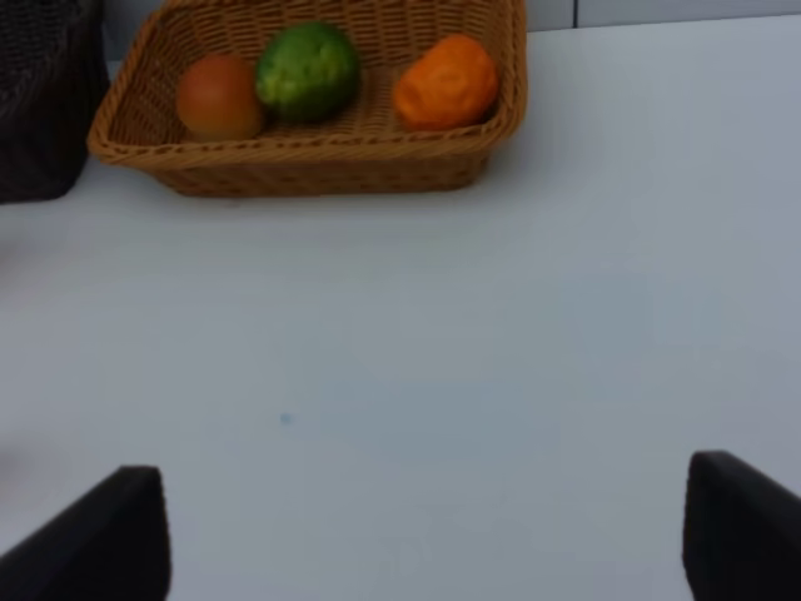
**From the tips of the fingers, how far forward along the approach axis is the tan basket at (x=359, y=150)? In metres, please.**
~0.384 m.

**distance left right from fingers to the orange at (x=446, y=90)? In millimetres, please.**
Right: 29 mm.

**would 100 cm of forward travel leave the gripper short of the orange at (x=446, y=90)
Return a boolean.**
False

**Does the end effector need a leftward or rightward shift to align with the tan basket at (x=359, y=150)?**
Left.

